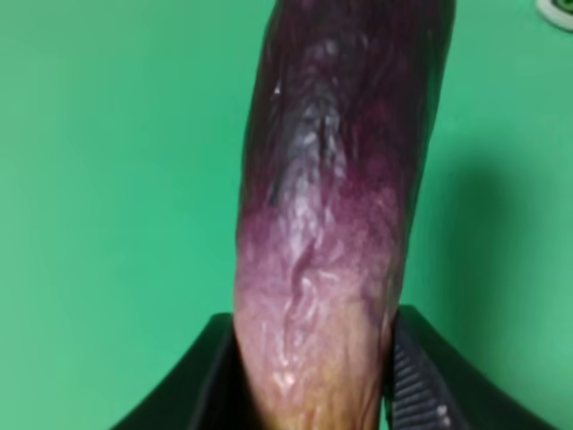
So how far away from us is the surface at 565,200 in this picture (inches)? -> 9.4in
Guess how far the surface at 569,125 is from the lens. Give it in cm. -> 24.9cm
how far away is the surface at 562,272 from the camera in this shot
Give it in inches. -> 9.1in
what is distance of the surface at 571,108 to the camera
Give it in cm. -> 25.1cm
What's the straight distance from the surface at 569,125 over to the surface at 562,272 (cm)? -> 6.8cm
